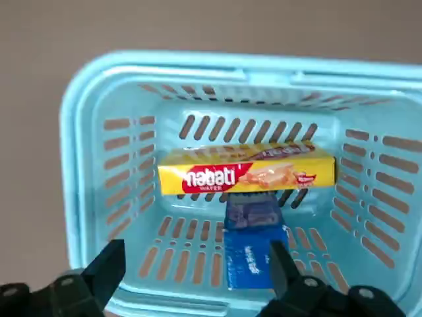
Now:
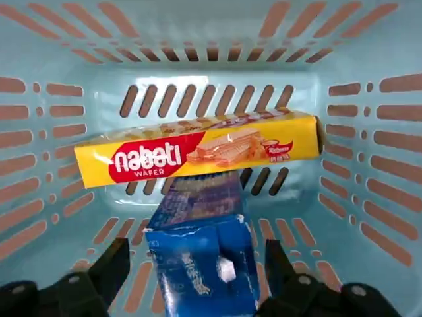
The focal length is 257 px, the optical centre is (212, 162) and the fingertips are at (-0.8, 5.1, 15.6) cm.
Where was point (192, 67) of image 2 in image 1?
[240, 106]
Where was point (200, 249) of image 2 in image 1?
[257, 244]
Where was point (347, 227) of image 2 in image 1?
[352, 239]
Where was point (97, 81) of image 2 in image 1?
[166, 111]
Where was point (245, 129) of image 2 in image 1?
[282, 163]
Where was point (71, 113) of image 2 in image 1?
[148, 137]
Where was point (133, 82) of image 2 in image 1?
[192, 113]
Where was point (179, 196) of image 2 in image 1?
[236, 208]
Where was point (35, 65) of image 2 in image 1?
[135, 106]
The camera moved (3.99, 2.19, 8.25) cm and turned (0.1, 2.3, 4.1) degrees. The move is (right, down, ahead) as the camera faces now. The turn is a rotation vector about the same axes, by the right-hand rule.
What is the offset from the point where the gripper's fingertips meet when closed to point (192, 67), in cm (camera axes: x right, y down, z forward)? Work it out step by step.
Match in image 1: (240, 106)
Lens distortion: small
Corrected for the turn = (240, 106) rotated by (-0.1, -2.3, -4.1) degrees = (226, 105)
Parallax in y = 105 - 67 = 38 px
Pixels from centre = 105 - 162 = -57 px
Depth = (focal length * move down - pixels from centre * move ahead) / parallax = (257 * 2.19 - (-57) * 8.25) / 38 = (562.83 - (-470.25)) / 38 = 1033.08 / 38 = 27.2 cm
Right of the camera = (x - centre x) * depth / focal length = (192 - 212) * 27.2 / 257 = -2.1 cm
Down from the camera = (y - centre y) * depth / focal length = (67 - 162) * 27.2 / 257 = -10.1 cm
Offset = (right, down, depth) - fingertips = (-2.1, -10.1, 27.2) - (-0.8, 5.1, 15.6) = (-1.3, -15.2, 11.6) cm
Between the fingers? no
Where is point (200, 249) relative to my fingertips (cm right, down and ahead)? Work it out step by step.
Match in image 1: (257, 244)
Lens distortion: small
Corrected for the turn = (257, 244) rotated by (-0.1, -2.3, -4.1) degrees = (252, 241)
Parallax in x = 252 - 200 = 52 px
Pixels from centre = 252 - 212 = 40 px
Depth = (focal length * move right - pixels from centre * move ahead) / parallax = (257 * 3.99 - 40 * 8.25) / 52 = (1025.43 - 330) / 52 = 695.43 / 52 = 13.4 cm
Right of the camera = (x - centre x) * depth / focal length = (200 - 212) * 13.4 / 257 = -0.6 cm
Down from the camera = (y - centre y) * depth / focal length = (249 - 162) * 13.4 / 257 = 4.5 cm
Offset = (right, down, depth) - fingertips = (-0.6, 4.5, 13.4) - (-0.8, 5.1, 15.6) = (0.2, -0.6, -2.2) cm
Between the fingers? yes
